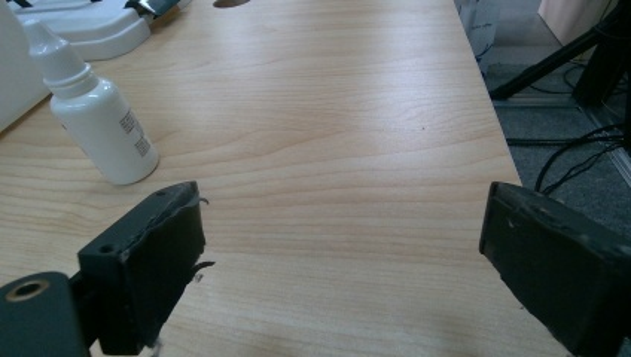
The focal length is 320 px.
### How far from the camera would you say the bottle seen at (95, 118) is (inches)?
6.0 inches.

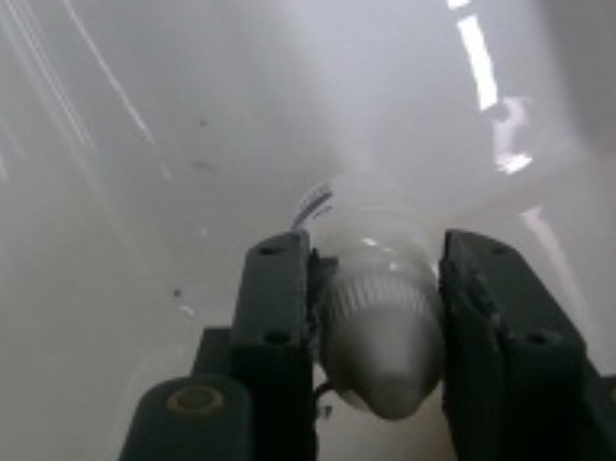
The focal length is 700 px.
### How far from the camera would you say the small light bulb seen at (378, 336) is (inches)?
3.6 inches.

